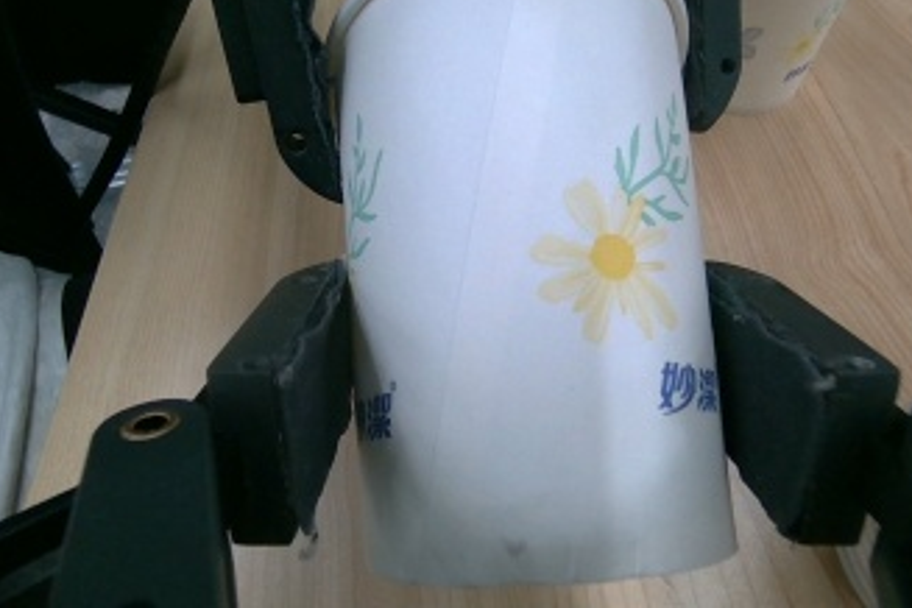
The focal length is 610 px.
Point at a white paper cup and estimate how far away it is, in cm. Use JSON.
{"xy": [536, 416], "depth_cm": 6.7}
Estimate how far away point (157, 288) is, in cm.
26.0
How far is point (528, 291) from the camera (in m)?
0.068
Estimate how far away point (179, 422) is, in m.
0.062
